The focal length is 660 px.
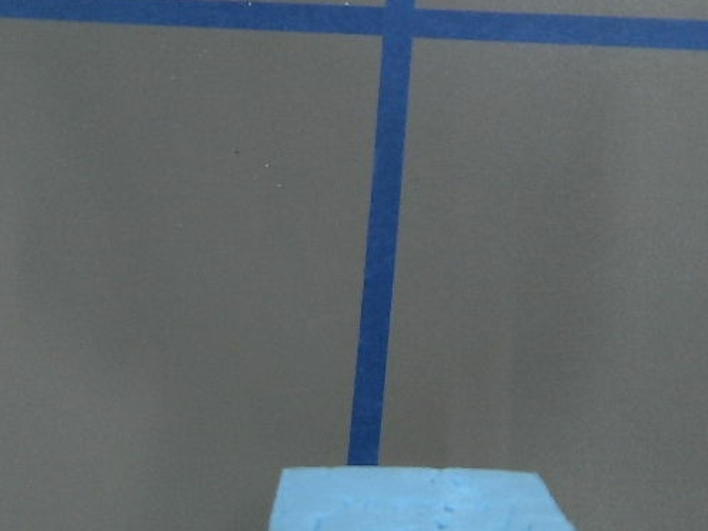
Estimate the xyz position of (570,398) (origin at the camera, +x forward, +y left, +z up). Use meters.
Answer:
(0.213, -0.069, -0.043)

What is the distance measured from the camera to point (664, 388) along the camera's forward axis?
0.692ft

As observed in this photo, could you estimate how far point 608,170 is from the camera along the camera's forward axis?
0.212 meters

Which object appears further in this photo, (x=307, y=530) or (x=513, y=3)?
(x=513, y=3)

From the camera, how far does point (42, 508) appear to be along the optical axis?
22.8 cm

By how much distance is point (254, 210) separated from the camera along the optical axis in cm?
22.2

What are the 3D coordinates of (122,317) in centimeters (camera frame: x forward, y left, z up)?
(22.6, 7.9, -1.8)

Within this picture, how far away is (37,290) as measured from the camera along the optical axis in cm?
22.9

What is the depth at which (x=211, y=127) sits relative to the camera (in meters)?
0.224

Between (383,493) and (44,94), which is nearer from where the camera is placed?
(383,493)

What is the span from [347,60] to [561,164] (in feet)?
0.259

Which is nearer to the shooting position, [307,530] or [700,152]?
[307,530]

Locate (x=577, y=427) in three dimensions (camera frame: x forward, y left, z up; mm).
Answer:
(213, -71, -52)

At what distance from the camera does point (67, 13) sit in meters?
0.228

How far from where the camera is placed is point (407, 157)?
0.218 m

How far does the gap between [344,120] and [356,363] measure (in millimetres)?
81

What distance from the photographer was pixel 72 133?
0.747ft

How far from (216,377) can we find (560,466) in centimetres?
11.6

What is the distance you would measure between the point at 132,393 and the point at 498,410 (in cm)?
12.3

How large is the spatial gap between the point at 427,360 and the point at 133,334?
10.0 centimetres

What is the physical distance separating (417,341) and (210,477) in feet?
0.271
